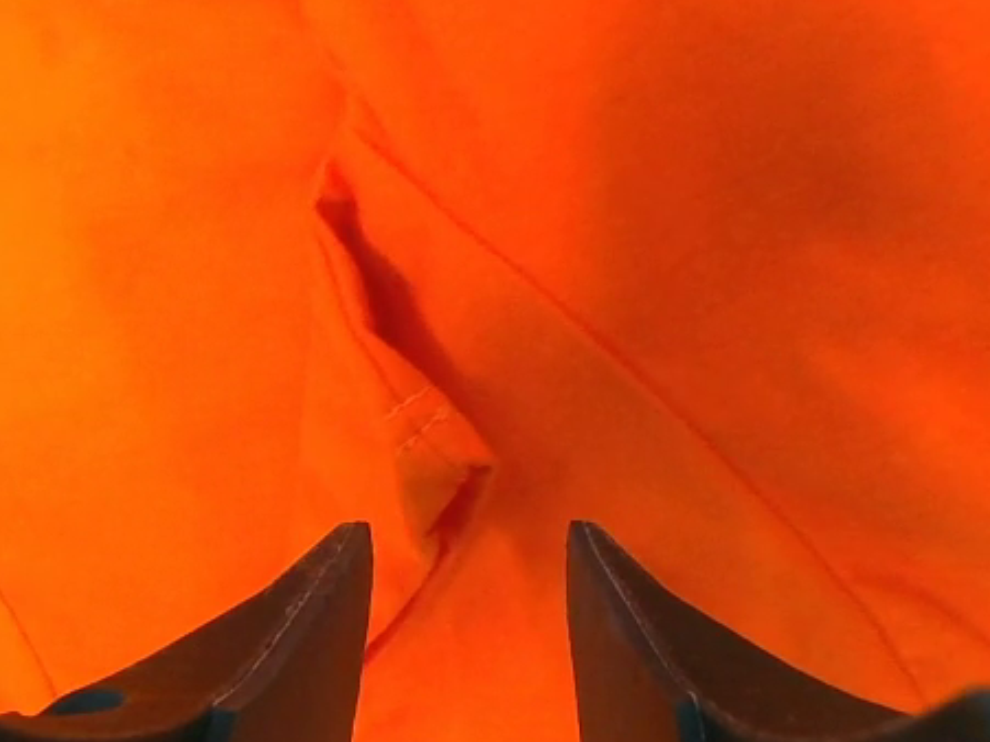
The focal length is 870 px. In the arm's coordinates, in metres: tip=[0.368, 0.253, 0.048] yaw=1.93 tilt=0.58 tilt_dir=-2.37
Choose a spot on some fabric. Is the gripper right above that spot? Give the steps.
Fabric: at (725, 229)
Spot straight below the gripper: (502, 483)
Error right in the image ≈ 0.039 m
Error up in the image ≈ 0.052 m
Image right, in the arm's axes = (cos(yaw), sin(yaw)) = (cos(1.93), sin(1.93)) = (-0.352, 0.936)
Image up, in the arm's axes = (-sin(yaw), cos(yaw)) = (-0.936, -0.352)
Move = error right × image right + error up × image up = 0.039 × (-0.352, 0.936) + 0.052 × (-0.936, -0.352) = (-0.062, 0.018) m
New position = tip + move = (0.368, 0.253) + (-0.062, 0.018) = (0.306, 0.271) m
Distance to move = √((-0.062)² + 0.018²) = 0.065 m
Lined up (within 0.02 m)? 0.065 ≥ 0.02, so no
